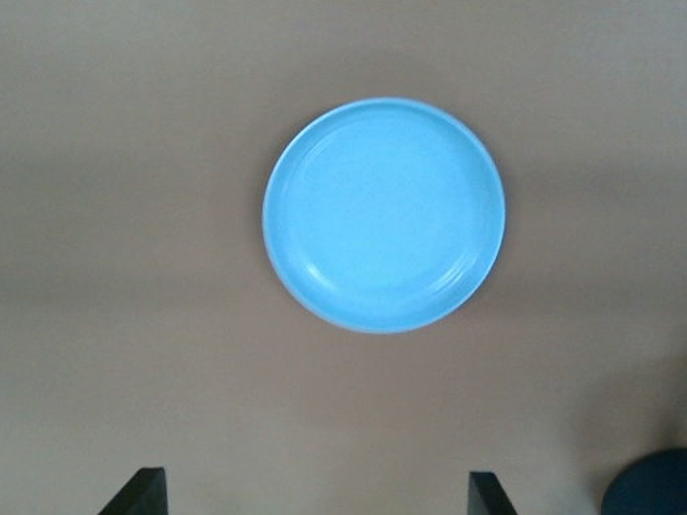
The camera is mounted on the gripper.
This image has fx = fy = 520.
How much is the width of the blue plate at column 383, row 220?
The blue plate at column 383, row 220 is roughly 19.8 centimetres across.
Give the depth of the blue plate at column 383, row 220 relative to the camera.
In camera coordinates, the blue plate at column 383, row 220 has a depth of 43.4 centimetres.
